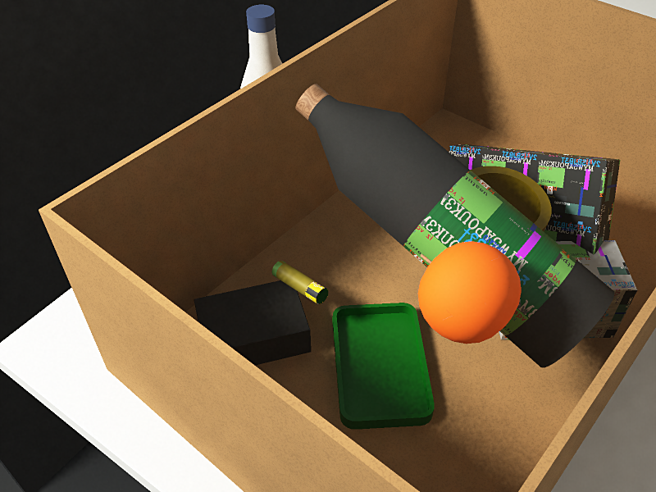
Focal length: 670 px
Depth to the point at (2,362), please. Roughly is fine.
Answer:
approx. 69 centimeters
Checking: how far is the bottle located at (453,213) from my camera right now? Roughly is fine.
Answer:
approx. 55 centimeters
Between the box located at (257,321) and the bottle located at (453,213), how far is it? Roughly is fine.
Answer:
approx. 23 centimeters
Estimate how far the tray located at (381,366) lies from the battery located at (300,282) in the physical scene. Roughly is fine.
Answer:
approx. 12 centimeters
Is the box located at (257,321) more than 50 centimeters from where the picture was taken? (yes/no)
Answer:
yes
